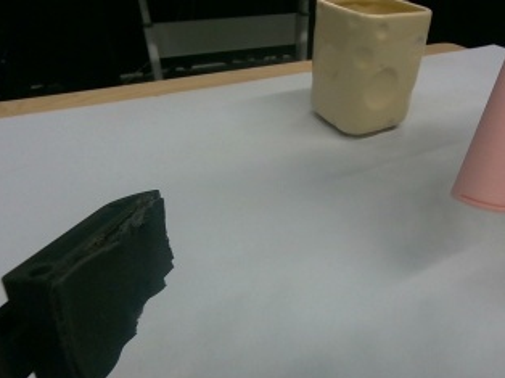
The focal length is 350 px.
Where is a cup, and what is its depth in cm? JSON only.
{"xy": [370, 31], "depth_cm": 27.7}
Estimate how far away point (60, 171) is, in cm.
27.9
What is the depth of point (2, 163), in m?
0.28
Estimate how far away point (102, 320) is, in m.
0.06
